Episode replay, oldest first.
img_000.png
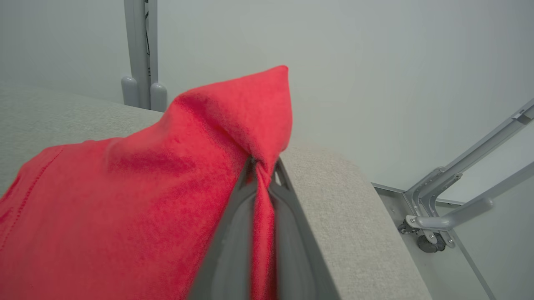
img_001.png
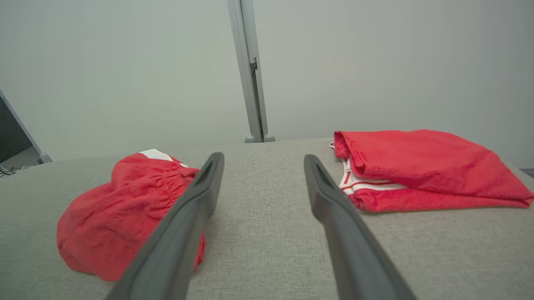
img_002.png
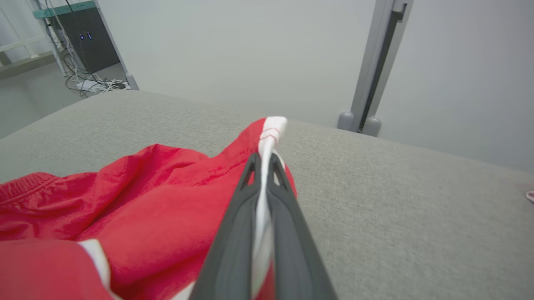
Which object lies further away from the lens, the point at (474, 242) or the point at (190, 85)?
The point at (190, 85)

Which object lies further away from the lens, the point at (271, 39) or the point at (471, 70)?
The point at (271, 39)

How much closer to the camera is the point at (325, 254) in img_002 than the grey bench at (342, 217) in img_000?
7.8 cm

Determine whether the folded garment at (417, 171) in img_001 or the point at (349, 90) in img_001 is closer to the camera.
The folded garment at (417, 171) in img_001

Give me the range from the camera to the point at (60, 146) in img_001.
84.6 cm

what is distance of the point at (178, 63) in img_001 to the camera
62.9 cm

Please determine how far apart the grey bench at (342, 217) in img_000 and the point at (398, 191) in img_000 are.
74.5 cm

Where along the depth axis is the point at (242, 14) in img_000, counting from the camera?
41.0 cm

